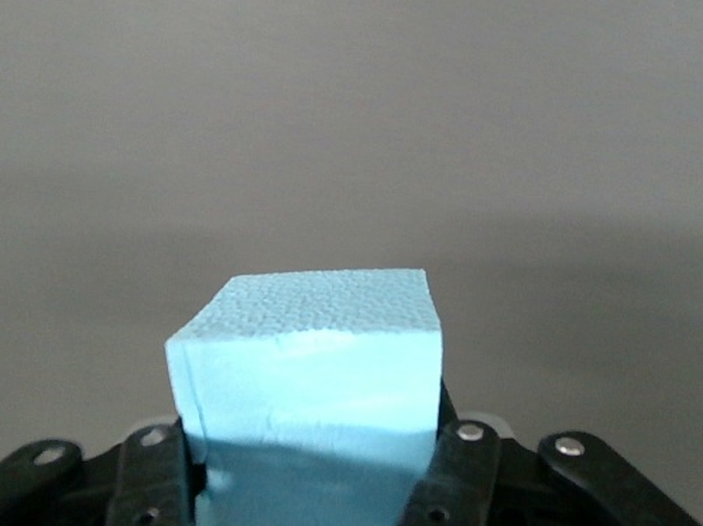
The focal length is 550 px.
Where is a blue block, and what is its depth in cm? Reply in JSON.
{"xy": [307, 372], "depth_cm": 11.9}
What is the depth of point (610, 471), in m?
0.100
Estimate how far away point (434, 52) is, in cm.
35.3
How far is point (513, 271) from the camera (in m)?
0.380
